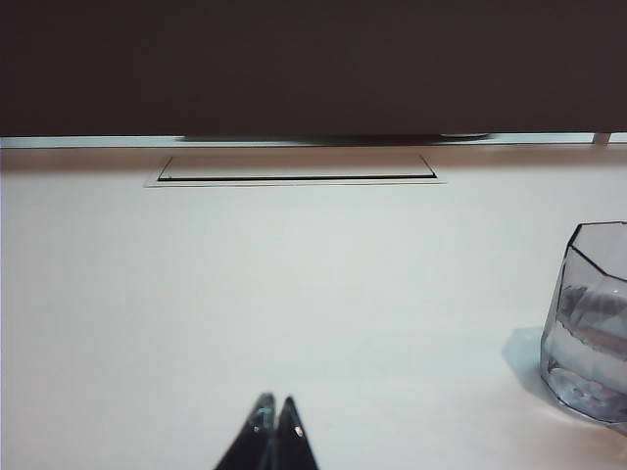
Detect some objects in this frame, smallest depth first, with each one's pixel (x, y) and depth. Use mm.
clear drinking glass: [584, 355]; 260 mm
dark brown panel: [68, 67]; 619 mm

